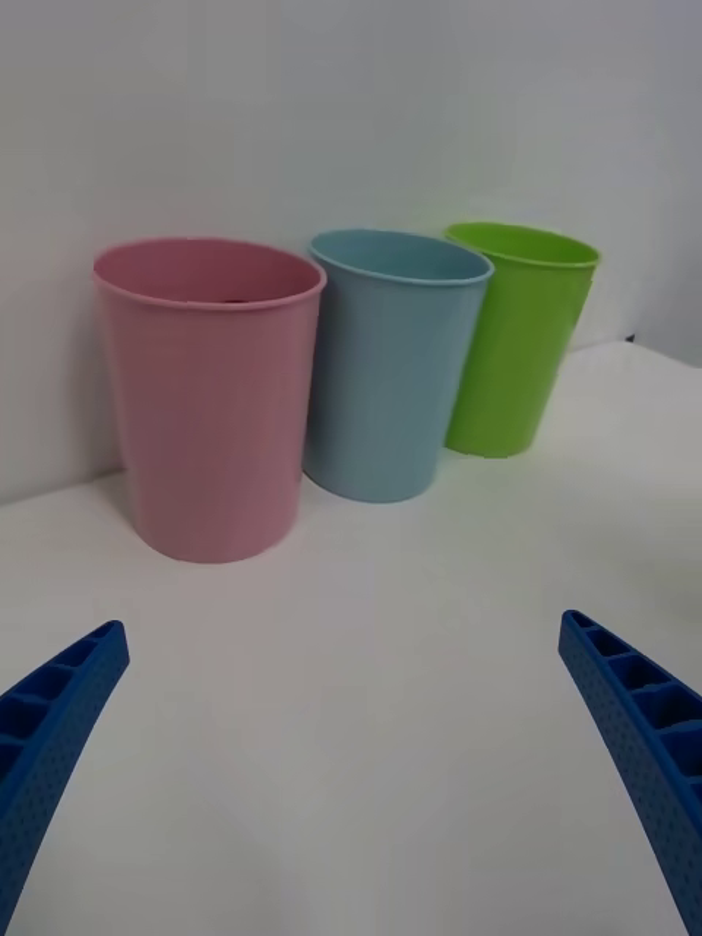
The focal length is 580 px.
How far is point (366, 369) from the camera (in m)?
0.490
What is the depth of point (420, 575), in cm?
49.4
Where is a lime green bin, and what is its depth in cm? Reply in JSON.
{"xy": [534, 297], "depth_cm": 55.4}
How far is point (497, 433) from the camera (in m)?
0.645
